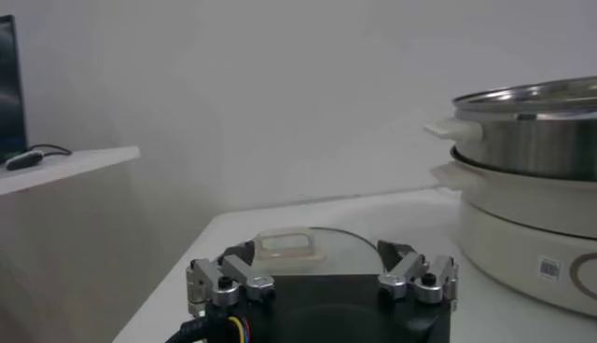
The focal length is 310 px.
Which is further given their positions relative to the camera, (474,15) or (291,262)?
(474,15)

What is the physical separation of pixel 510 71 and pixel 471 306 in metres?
0.541

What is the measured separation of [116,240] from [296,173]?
513 mm

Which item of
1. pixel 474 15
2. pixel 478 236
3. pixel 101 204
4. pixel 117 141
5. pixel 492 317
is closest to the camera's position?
pixel 492 317

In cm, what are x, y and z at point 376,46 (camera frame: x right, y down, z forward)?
(15.8, -27.0, 64.3)

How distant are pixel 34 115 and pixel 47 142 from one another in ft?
0.215

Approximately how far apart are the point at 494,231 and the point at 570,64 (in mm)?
544

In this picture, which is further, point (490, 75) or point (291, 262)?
point (490, 75)

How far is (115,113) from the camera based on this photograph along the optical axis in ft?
2.313

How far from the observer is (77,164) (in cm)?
41.3

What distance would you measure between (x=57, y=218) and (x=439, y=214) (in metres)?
0.924

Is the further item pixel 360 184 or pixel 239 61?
pixel 360 184

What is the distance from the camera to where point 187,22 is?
0.644m

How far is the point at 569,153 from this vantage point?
26.0cm

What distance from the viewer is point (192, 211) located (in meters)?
0.768

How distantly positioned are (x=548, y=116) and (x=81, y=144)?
87.6cm

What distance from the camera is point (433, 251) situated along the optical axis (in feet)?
1.532

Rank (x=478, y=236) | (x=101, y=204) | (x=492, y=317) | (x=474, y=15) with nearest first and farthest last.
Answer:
(x=492, y=317)
(x=478, y=236)
(x=474, y=15)
(x=101, y=204)

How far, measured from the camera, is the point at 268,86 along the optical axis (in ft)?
2.215

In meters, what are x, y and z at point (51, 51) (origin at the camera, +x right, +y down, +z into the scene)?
(-0.553, -0.271, 0.671)

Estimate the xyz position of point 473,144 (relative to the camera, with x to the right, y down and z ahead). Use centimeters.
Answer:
(19.2, -3.3, 34.1)

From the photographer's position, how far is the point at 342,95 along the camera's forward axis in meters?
0.675

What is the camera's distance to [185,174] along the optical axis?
742 millimetres
